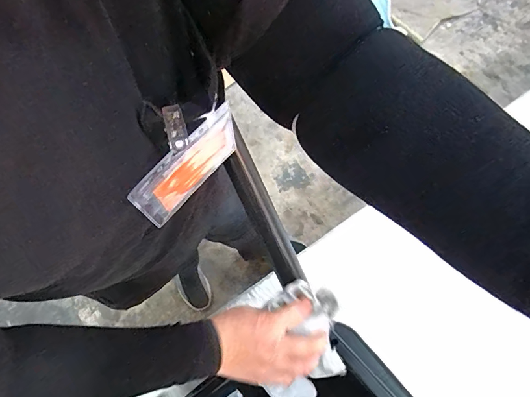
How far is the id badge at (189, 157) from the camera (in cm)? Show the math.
Edge pixels: (230, 109), (136, 208)
Actual span ≈ 11.0 cm
Apparent span = √((230 − 136)² + (208 − 109)²) = 137 px
Focal length ≈ 370 px
Depth = focal length × actual span / apparent span = 370 × 11.0 / 137 = 29.7 cm
